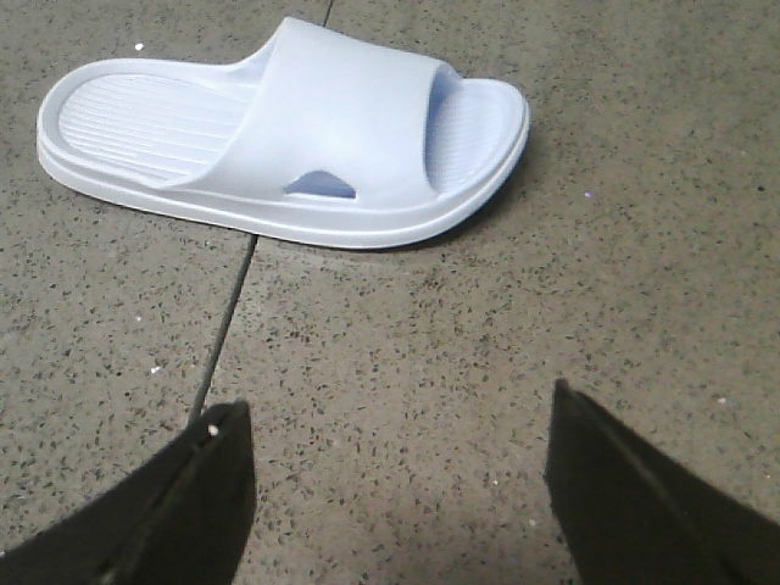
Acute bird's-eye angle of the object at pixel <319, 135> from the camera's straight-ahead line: 82 degrees
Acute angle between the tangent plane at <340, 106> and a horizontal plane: 18 degrees
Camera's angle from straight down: 33 degrees
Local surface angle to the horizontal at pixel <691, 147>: 0 degrees
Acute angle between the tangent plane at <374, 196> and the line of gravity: 35 degrees
